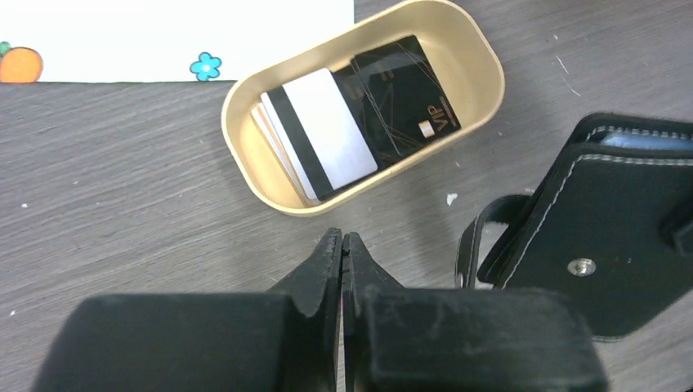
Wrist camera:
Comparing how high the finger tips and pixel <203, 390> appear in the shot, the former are higher.
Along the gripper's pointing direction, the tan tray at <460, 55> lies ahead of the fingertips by 17.6 centimeters.
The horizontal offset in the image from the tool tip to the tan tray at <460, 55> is 9.0 centimeters right.
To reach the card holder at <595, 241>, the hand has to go right.
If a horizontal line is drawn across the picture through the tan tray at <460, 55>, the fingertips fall below it.
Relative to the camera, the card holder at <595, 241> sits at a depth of 12.1 centimeters.
